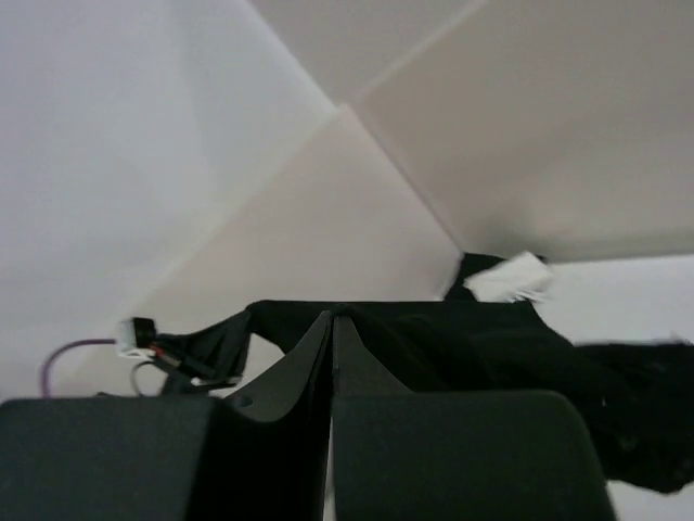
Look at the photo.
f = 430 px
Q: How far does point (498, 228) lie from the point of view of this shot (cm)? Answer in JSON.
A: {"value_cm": 104.4}
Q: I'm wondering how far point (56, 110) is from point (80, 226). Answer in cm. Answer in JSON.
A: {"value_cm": 21.6}
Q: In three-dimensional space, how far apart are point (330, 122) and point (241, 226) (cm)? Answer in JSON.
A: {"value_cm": 34.1}
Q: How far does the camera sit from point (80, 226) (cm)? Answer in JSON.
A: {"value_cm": 79.4}
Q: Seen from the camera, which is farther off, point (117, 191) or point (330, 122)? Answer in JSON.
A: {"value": "point (330, 122)"}
